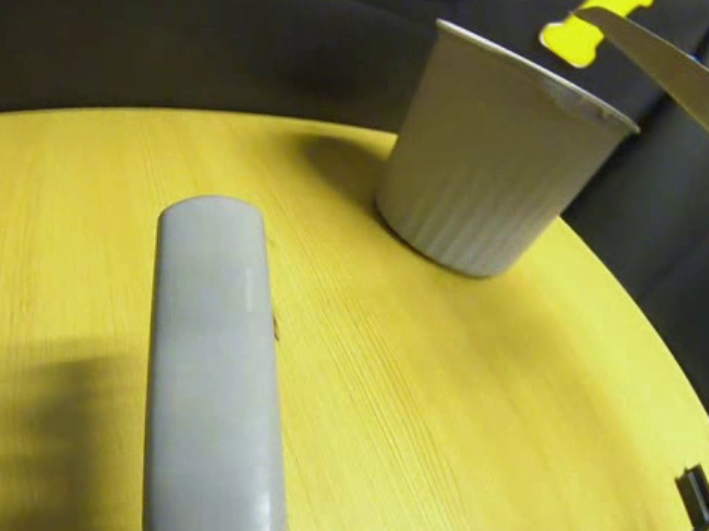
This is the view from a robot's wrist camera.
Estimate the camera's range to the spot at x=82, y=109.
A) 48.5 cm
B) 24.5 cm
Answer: A
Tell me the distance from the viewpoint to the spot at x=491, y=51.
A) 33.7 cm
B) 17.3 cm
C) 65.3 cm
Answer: A
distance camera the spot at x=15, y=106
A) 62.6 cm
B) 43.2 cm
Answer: B
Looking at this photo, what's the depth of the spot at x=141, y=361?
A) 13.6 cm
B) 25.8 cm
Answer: B
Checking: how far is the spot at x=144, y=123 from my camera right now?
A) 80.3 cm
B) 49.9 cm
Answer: B
